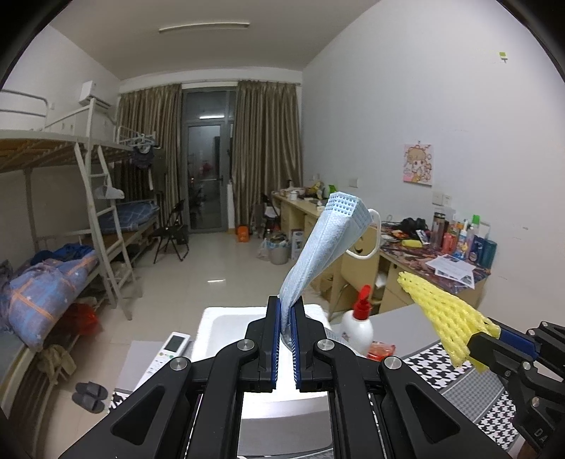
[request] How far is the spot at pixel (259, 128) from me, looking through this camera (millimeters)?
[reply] 3268 mm
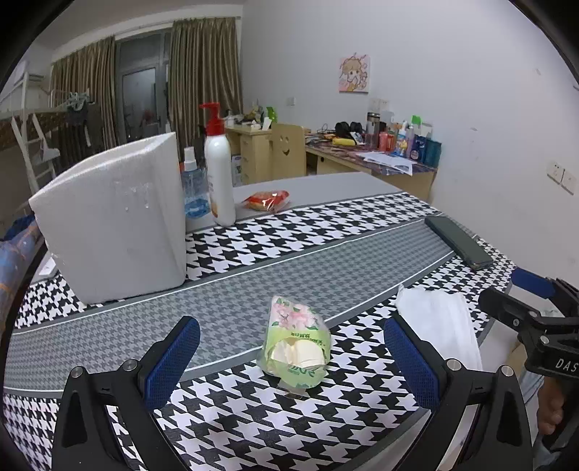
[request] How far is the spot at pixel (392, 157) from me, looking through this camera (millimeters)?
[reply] 932 mm
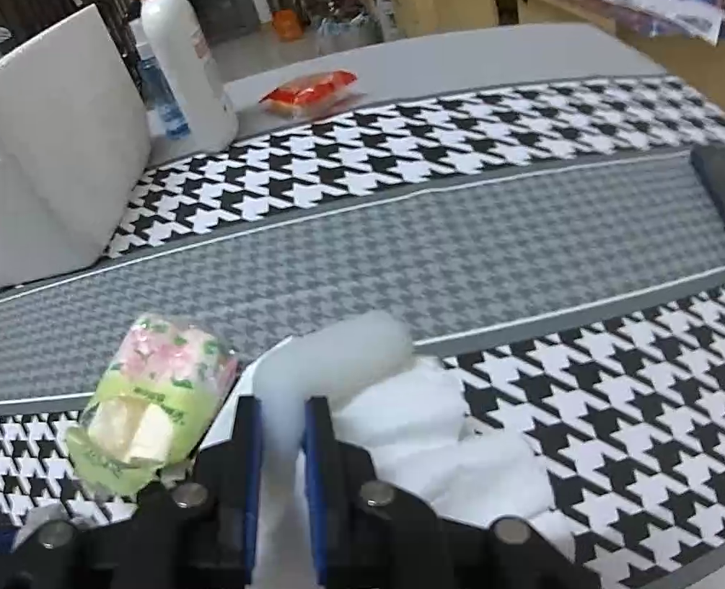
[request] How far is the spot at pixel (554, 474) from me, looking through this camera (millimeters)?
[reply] 148 mm
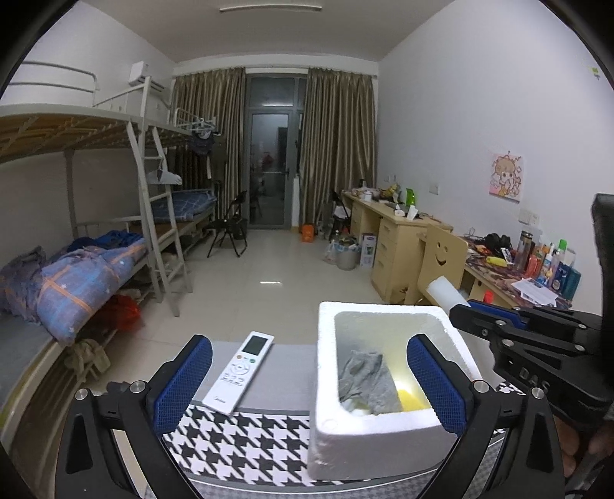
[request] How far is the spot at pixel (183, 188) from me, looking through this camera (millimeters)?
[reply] 3250 mm
